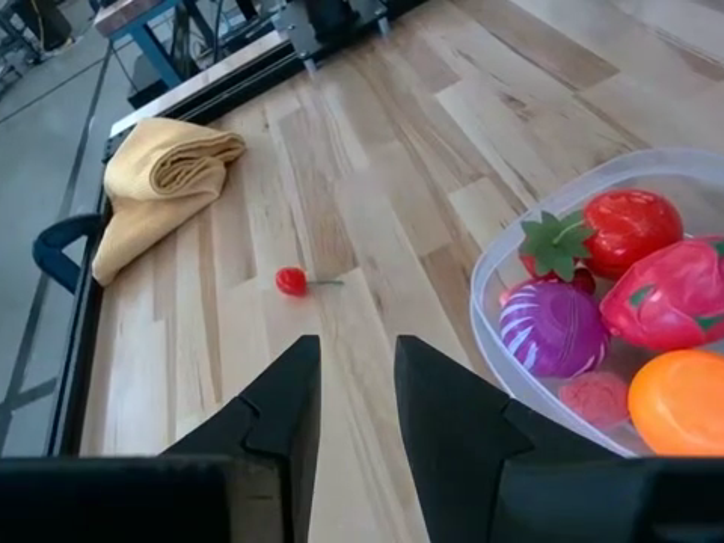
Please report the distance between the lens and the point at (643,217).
26.8 cm

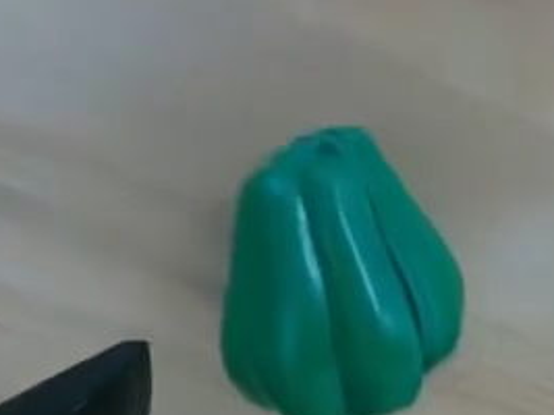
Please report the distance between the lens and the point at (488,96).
14.3 cm

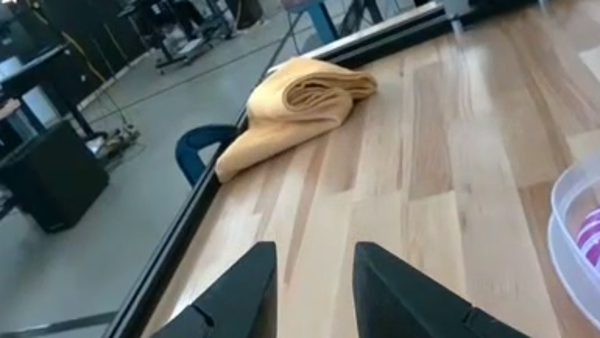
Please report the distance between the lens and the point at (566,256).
24.7 cm

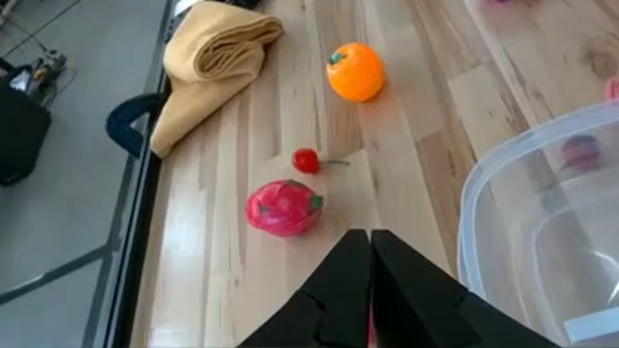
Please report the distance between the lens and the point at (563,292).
27.1 cm

